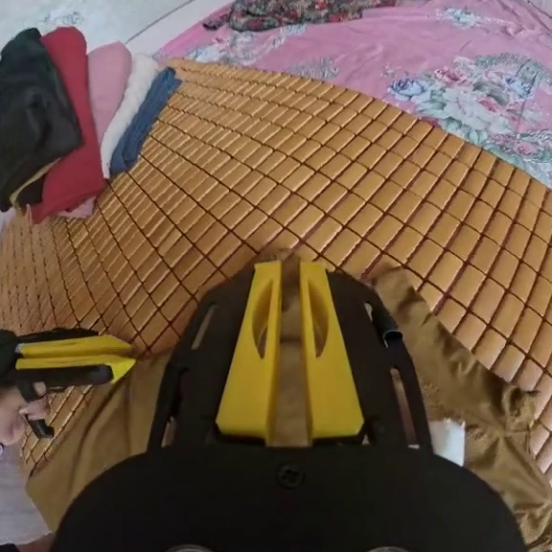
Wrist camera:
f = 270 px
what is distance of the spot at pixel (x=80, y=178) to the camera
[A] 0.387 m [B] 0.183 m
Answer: [A]
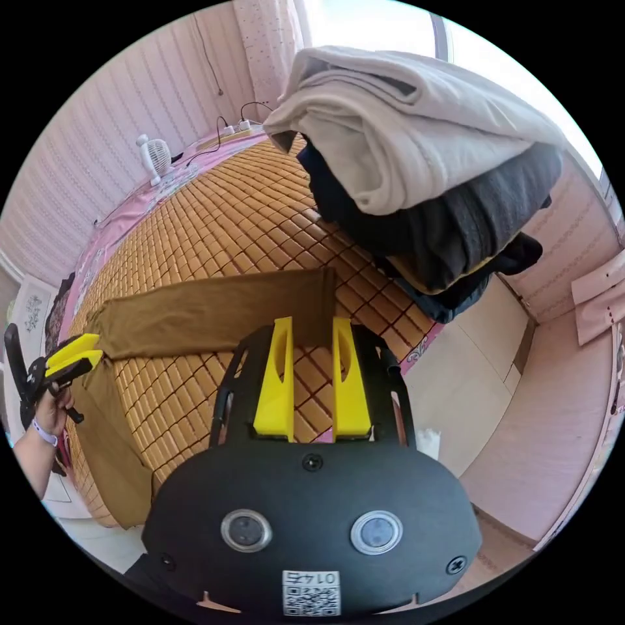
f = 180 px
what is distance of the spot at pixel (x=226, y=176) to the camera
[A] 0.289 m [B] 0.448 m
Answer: [B]
